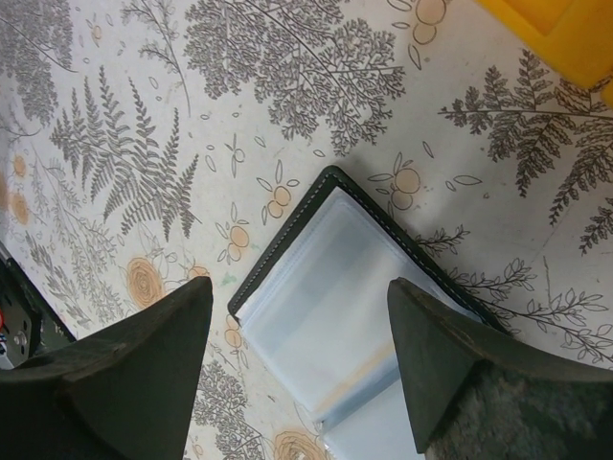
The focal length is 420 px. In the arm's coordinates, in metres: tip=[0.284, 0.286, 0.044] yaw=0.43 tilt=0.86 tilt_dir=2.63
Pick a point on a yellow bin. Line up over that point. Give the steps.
Yellow bin: at (583, 34)
Going straight down, the gripper lands at: (348, 261)
Offset right in the image ~ 0.077 m
Offset up in the image ~ 0.074 m
Image right, in the arm's axes = (cos(yaw), sin(yaw)) = (cos(0.43), sin(0.43)) = (0.909, 0.417)
Image up, in the arm's axes = (-sin(yaw), cos(yaw)) = (-0.417, 0.909)
Move = offset right * image right + offset up * image up = 0.077 * (0.909, 0.417) + 0.074 * (-0.417, 0.909) = (0.039, 0.099) m
Goal = tip + move = (0.284, 0.286) + (0.039, 0.099) = (0.323, 0.385) m
Length of the move = sqrt(0.039**2 + 0.099**2) = 0.106 m
Lined up already (within 0.02 m)? 0.106 >= 0.02, so no
